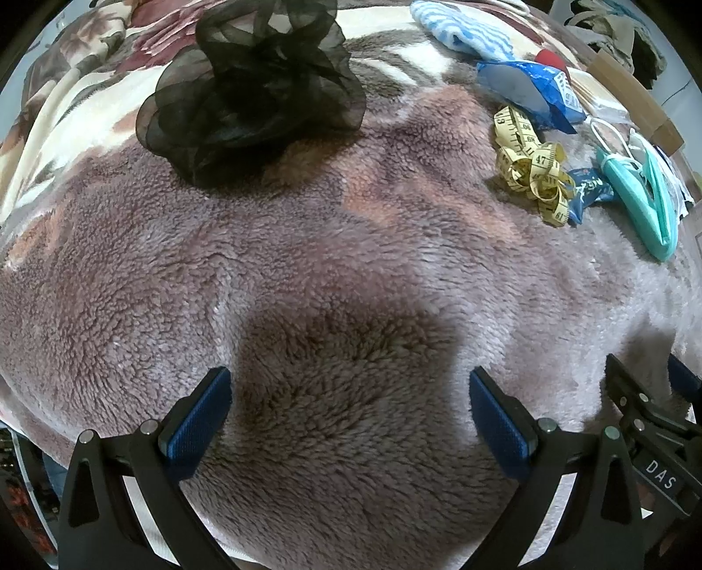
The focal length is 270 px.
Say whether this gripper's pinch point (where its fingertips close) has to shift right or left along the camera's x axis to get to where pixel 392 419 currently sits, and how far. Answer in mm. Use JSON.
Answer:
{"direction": "right", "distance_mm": 25}

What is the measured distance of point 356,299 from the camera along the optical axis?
0.17m

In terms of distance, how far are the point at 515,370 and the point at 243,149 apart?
25.7cm

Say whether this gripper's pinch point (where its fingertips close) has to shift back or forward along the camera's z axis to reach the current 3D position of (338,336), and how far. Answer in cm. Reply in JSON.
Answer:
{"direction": "forward", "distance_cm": 3.0}

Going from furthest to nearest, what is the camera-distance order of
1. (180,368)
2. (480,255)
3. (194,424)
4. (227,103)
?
(480,255), (180,368), (227,103), (194,424)

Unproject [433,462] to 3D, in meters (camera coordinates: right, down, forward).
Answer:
(0.051, 0.104, 0.138)

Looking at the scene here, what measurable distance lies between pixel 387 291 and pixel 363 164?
0.10 meters

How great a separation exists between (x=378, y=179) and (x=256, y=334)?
139 millimetres

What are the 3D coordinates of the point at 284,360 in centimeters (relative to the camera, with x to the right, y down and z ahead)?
(-4.0, 4.1, 15.8)

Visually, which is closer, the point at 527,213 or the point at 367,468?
the point at 367,468

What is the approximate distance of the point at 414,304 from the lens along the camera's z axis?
0.17 metres

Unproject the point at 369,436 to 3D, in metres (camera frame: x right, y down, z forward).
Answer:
(0.011, 0.084, 0.144)

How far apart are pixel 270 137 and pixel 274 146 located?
43 mm

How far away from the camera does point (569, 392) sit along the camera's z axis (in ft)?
0.50

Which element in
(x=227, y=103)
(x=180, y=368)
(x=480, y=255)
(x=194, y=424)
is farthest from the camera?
(x=480, y=255)

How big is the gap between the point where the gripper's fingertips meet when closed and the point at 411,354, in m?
0.05

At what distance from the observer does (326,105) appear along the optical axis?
0.522ft

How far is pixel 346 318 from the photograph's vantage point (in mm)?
163

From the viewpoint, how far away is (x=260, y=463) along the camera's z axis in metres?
0.14

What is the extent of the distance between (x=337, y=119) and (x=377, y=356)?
0.573 ft

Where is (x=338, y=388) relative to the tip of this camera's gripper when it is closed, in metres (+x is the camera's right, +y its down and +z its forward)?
(-0.007, 0.022, 0.023)

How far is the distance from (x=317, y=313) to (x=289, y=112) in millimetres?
133

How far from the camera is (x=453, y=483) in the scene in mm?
132

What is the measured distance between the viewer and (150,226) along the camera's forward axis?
0.17 m

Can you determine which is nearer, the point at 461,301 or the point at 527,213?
the point at 461,301

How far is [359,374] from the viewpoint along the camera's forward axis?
156mm

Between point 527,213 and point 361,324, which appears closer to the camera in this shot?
point 361,324
